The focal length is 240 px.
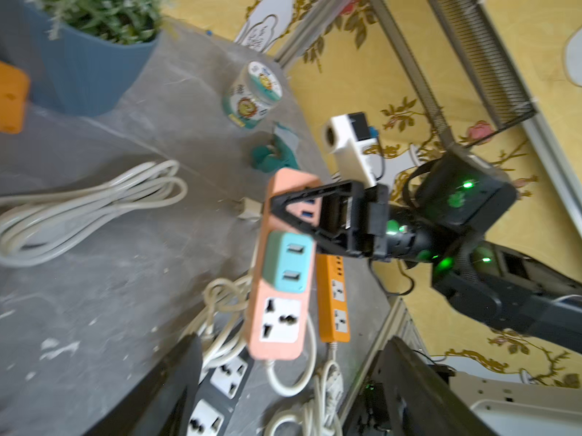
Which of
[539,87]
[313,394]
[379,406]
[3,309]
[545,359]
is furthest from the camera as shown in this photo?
[545,359]

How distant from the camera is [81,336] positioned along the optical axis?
8.64 inches

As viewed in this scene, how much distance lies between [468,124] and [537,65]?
0.131 m

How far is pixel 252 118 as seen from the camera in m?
0.453

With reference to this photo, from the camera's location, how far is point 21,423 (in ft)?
0.597

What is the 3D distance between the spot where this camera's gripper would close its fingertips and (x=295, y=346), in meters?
0.116

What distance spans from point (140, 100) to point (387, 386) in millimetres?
414

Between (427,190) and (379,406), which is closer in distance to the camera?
(427,190)

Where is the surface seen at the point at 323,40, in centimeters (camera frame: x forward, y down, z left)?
(66.9, -46.4, -8.9)

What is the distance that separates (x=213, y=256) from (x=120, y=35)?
244mm

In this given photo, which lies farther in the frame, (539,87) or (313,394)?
(539,87)

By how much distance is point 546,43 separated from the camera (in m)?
0.439

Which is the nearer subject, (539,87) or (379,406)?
(379,406)

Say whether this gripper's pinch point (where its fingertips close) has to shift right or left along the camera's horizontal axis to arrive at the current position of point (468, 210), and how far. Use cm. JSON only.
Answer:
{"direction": "right", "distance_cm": 15.7}

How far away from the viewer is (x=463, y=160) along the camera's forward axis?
0.206 m

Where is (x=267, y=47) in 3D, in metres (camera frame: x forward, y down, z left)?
(0.670, -0.448, 0.066)

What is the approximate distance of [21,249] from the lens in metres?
0.200

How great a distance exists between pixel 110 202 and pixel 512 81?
670 mm

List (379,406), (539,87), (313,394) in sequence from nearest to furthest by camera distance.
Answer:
(313,394) → (379,406) → (539,87)

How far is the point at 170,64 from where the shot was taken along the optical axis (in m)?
0.404

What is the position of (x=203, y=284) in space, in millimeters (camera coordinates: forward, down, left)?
(315, 80, 113)

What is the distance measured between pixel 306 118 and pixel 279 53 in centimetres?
19.0

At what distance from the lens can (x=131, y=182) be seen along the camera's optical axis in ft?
0.875

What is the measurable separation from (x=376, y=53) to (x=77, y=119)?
0.630 m

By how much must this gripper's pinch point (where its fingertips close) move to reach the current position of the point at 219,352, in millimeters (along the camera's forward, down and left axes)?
(155, 81, 72)

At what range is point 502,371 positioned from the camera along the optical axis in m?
0.609

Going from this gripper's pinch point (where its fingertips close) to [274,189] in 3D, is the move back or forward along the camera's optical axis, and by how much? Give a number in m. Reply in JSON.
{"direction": "forward", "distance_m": 0.120}
